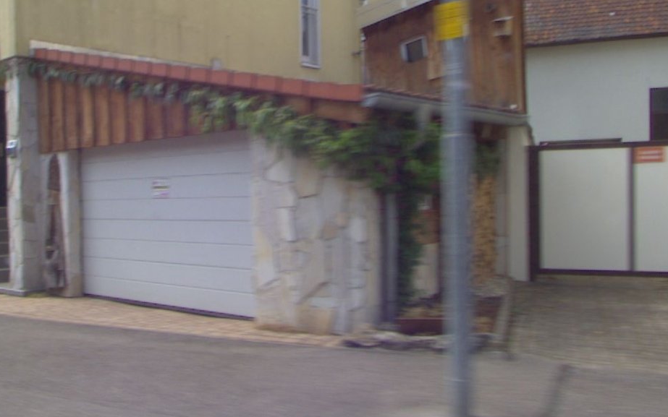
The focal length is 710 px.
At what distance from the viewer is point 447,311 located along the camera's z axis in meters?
7.07

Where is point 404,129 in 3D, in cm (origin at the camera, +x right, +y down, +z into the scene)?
(64, -72, 686)

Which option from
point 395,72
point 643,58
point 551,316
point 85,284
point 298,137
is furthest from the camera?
point 643,58

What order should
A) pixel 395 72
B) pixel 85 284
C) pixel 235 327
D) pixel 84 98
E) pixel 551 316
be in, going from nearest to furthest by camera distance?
pixel 235 327
pixel 551 316
pixel 84 98
pixel 85 284
pixel 395 72

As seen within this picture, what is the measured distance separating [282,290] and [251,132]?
5.03ft

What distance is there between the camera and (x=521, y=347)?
637cm

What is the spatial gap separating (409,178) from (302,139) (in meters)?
1.10

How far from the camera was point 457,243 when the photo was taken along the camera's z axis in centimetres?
858

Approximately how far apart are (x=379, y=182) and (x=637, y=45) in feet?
67.8

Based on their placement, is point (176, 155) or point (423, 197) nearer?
point (423, 197)

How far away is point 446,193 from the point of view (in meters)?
8.52

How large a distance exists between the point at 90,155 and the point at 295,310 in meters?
4.16

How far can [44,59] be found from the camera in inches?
365

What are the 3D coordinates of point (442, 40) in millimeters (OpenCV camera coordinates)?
(611, -934, 4267)

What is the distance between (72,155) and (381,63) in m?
5.84

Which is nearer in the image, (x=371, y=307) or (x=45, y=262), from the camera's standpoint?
(x=371, y=307)

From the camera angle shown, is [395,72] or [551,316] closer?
[551,316]

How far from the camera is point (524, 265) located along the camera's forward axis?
9883 mm

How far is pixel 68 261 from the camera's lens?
9.35 meters

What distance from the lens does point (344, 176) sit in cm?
672

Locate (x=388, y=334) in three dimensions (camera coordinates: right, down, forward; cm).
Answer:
(46, 107, 639)

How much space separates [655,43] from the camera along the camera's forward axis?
80.0 ft

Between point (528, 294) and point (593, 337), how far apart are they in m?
2.19
